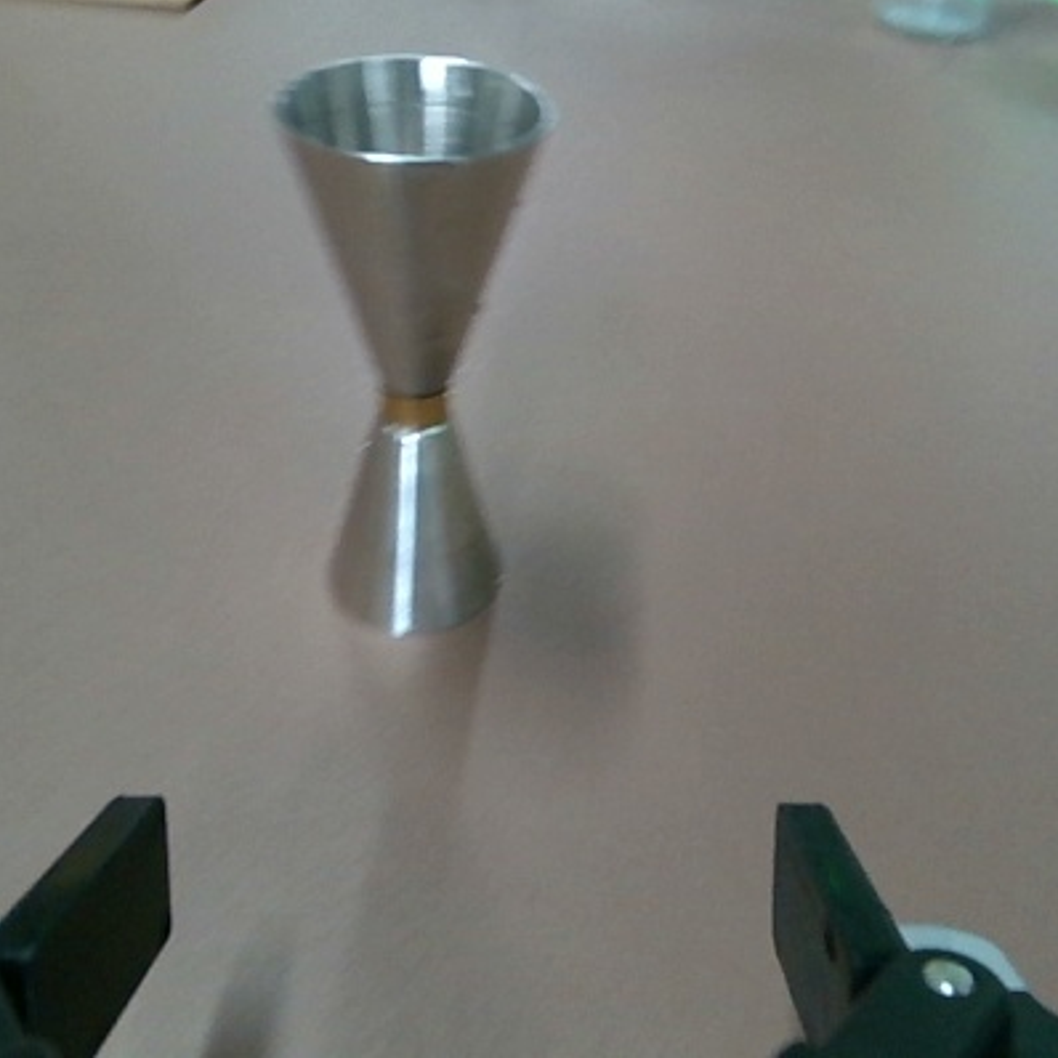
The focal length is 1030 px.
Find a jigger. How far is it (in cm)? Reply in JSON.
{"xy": [434, 219], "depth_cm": 16.7}
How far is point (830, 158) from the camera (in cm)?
47.8
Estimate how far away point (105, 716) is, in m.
0.209
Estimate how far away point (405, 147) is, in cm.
19.3
